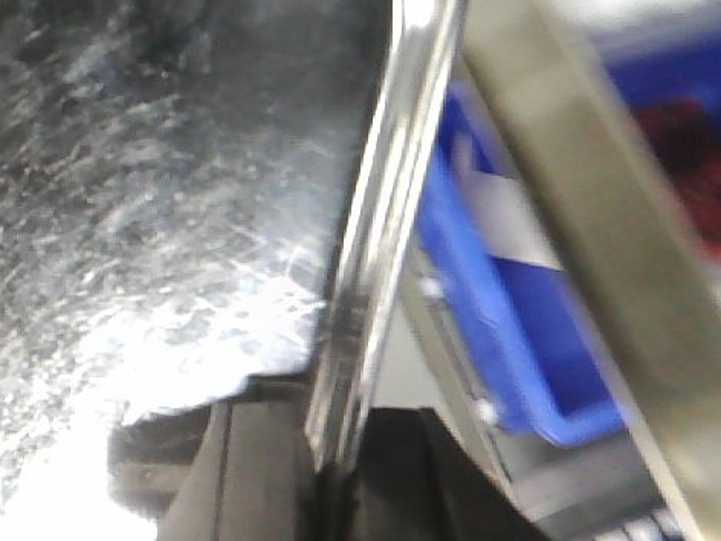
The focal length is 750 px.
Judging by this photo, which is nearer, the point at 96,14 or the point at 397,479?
the point at 397,479

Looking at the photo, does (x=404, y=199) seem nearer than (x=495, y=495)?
No

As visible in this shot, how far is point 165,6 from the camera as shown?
155 millimetres

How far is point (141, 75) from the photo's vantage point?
0.15m

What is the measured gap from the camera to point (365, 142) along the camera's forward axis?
0.497 feet

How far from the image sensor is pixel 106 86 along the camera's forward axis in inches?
6.06

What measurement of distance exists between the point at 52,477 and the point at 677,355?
202 millimetres

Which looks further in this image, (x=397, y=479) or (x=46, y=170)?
(x=46, y=170)

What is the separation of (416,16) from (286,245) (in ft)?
0.17

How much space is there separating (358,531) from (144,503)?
75 millimetres

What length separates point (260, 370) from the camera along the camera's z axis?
14.8 centimetres

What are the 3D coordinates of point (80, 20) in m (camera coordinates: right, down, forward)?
(-0.058, -0.052, 0.154)

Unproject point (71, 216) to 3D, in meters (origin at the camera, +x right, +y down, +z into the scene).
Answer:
(-0.059, -0.011, 0.151)

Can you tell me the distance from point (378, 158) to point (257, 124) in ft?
0.09

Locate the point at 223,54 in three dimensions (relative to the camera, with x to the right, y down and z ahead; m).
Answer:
(-0.029, -0.045, 0.156)

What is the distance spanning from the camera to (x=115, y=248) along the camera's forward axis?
150mm

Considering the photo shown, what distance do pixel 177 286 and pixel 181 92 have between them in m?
0.04

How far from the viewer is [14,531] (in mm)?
144

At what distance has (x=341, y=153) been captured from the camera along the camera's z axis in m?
0.15

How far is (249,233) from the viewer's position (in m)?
0.15

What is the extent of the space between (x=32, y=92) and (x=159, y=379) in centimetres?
6.5
